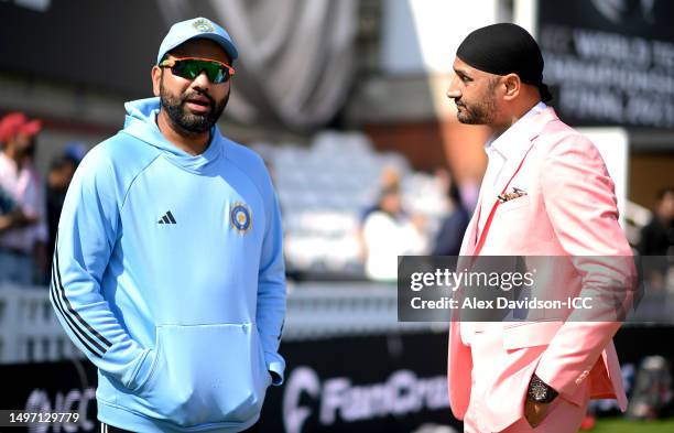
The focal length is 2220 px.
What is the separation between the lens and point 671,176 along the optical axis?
44.4 m

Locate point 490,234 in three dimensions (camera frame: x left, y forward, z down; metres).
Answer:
(-0.42, 6.06, 0.05)

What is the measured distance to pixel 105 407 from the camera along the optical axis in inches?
252

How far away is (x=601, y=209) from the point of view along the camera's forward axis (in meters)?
5.60

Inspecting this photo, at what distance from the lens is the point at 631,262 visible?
5687 millimetres

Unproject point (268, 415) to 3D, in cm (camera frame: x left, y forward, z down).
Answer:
(41, 1335, 120)

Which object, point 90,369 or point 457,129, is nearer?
point 90,369

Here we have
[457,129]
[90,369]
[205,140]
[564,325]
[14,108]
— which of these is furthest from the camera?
[457,129]

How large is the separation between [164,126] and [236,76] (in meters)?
24.8

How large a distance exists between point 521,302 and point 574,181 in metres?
0.47

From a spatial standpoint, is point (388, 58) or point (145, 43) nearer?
point (145, 43)

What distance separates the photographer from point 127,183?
630 centimetres

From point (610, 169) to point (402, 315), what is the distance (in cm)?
1745

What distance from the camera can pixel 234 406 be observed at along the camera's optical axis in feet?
20.7

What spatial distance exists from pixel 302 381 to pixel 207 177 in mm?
7532

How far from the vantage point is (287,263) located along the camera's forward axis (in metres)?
22.2

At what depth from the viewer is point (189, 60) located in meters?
6.50

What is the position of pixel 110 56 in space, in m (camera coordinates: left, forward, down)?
(2.67, 26.23, -1.89)

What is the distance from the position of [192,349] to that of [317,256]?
85.0ft

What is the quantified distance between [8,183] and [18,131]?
1.98ft

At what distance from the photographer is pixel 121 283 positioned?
628 cm

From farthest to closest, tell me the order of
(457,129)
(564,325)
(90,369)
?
(457,129), (90,369), (564,325)

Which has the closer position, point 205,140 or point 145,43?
point 205,140
